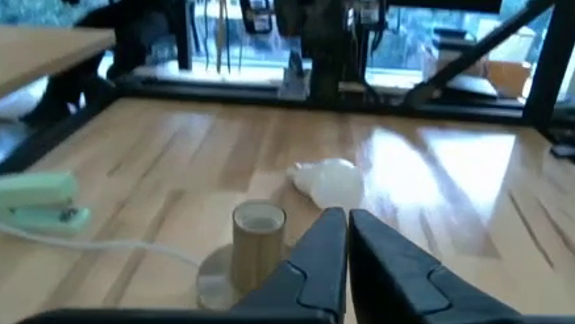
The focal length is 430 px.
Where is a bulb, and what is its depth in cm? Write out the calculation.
Pixel: (329, 182)
Opposite edges: (294, 185), (362, 185)
Size in pixels = 362 - 294 = 68 px
Actual size ~ 8.0 cm
Depth = focal length * actual size / size in pixels = 430 * 8.0 / 68 = 50.6 cm
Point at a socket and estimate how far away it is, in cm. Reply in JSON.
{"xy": [258, 244], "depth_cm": 31.0}
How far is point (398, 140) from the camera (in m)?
0.665
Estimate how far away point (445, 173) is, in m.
0.572
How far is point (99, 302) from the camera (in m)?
0.344
